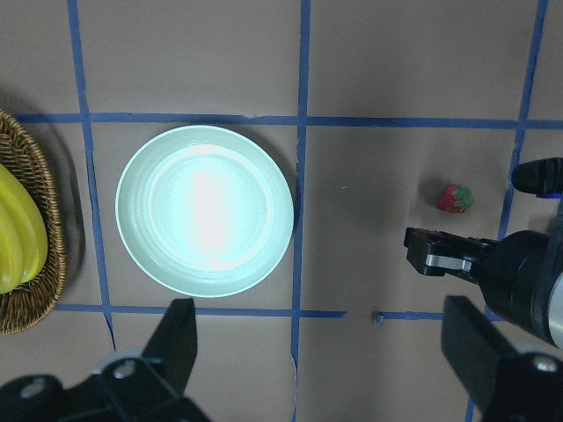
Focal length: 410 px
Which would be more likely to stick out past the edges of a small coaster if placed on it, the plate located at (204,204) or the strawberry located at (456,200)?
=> the plate
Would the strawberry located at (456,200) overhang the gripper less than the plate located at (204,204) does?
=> yes
